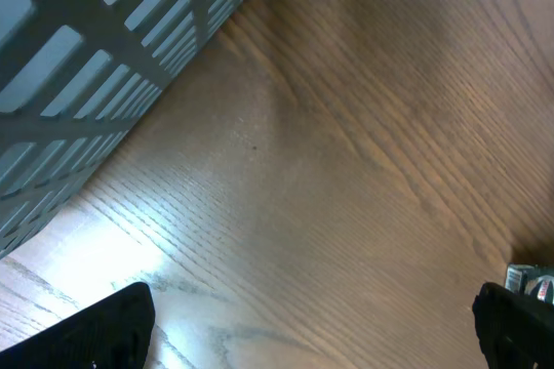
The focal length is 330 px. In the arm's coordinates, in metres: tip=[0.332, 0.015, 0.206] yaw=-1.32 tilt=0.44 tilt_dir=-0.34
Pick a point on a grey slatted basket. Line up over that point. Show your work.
Grey slatted basket: at (84, 57)
Going straight down, the gripper lands at: (249, 199)
Error right in the picture ≈ -0.068 m
Error up in the picture ≈ 0.073 m
Picture right, in the arm's axes = (cos(yaw), sin(yaw)) = (cos(-1.32), sin(-1.32)) = (0.248, -0.969)
Picture up, in the arm's axes = (-sin(yaw), cos(yaw)) = (0.969, 0.248)
Move = error right × picture right + error up × picture up = -0.068 × (0.248, -0.969) + 0.073 × (0.969, 0.248) = (0.054, 0.084) m
Goal = tip + move = (0.332, 0.015) + (0.054, 0.084) = (0.386, 0.099) m
Length of the move = √(0.054² + 0.084²) = 0.100 m
Lined up already (within 0.02 m)? 0.100 ≥ 0.02, so no
